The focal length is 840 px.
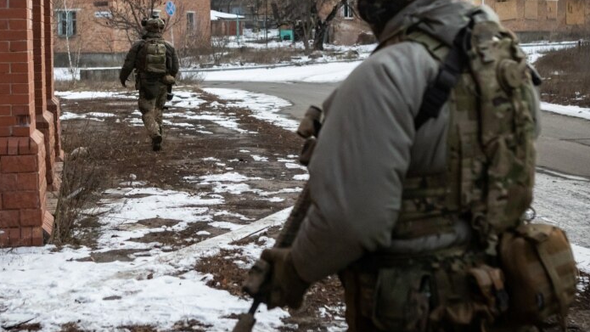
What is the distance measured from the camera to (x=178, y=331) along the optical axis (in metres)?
4.84

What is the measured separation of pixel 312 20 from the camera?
148 ft

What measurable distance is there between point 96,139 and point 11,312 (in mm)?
7847

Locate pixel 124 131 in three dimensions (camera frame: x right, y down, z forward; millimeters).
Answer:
(-2955, -602, 14429)

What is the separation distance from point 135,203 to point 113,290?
2.96 m

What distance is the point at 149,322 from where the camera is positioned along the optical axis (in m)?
4.99

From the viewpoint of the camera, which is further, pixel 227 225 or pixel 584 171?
pixel 584 171

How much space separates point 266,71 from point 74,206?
95.5 ft

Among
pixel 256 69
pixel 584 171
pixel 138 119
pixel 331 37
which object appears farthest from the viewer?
pixel 331 37

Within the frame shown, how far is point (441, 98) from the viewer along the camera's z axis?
234 cm

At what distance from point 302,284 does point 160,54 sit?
9855 mm

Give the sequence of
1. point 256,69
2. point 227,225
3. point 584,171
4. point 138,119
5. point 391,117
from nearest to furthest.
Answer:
1. point 391,117
2. point 227,225
3. point 584,171
4. point 138,119
5. point 256,69

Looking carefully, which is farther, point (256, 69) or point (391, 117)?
point (256, 69)

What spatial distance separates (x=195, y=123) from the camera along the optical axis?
16080 millimetres

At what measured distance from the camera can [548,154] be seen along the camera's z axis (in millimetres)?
12300

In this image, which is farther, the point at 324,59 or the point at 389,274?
the point at 324,59

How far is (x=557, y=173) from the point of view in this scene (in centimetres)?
1062

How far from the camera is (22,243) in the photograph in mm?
6619

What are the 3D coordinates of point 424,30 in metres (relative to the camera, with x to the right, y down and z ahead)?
(0.38, -0.39, 2.44)

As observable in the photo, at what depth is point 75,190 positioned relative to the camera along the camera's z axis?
26.1 feet

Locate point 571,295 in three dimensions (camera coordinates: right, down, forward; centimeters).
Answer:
(82, 38, 252)

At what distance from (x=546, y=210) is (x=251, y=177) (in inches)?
136

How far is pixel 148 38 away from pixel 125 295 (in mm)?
7205
